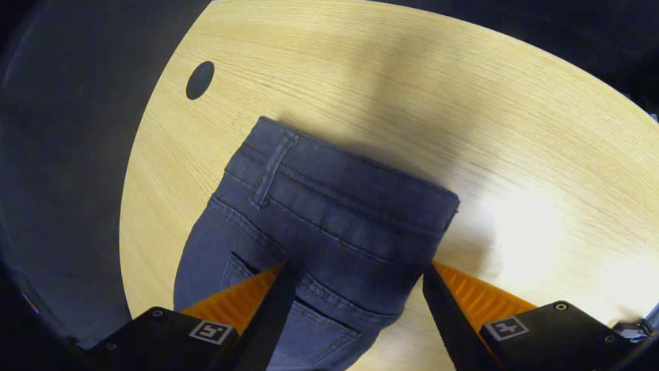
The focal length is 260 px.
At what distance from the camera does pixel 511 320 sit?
6.4 cm

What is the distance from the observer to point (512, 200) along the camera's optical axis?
134mm

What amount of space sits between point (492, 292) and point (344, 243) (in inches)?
3.74

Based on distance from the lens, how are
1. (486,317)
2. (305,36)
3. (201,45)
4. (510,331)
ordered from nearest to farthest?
(510,331)
(486,317)
(305,36)
(201,45)

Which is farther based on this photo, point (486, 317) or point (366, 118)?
point (366, 118)

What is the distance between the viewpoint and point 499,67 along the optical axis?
5.19 inches

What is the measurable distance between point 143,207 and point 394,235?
357 millimetres

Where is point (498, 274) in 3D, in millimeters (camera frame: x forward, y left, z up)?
(136, -112, -73)

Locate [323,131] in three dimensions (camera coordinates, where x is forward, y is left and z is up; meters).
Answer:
(0.188, 0.005, 0.046)

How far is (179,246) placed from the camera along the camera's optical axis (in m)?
0.262

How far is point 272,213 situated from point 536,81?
0.222 meters

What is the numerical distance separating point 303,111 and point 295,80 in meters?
0.035

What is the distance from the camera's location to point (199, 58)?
264mm

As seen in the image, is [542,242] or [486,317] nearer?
[486,317]

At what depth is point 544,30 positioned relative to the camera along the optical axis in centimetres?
36.2

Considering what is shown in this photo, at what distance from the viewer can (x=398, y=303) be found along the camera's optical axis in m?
0.146

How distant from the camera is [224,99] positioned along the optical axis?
0.762ft

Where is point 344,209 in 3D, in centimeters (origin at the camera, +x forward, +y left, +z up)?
(16.1, -1.0, -1.8)

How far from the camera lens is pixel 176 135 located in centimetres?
26.8

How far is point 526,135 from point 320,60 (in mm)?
173

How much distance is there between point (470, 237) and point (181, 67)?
0.407 m

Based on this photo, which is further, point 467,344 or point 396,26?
point 396,26

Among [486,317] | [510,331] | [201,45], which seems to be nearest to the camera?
[510,331]
